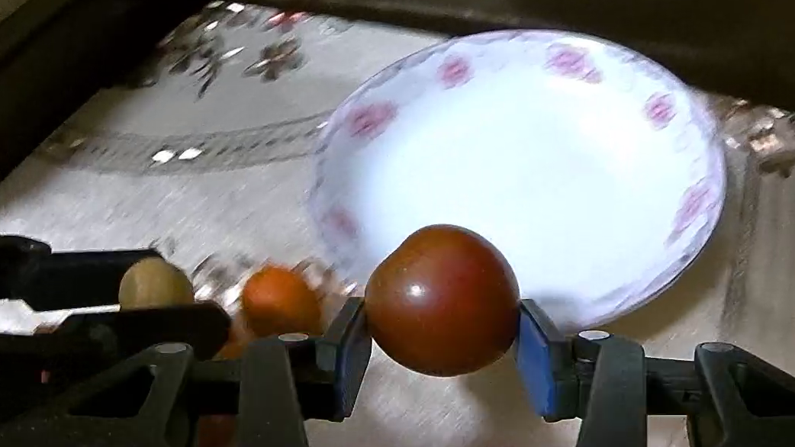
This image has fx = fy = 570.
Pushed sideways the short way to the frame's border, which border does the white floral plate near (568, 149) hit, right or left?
right
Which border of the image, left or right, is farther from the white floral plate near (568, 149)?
left
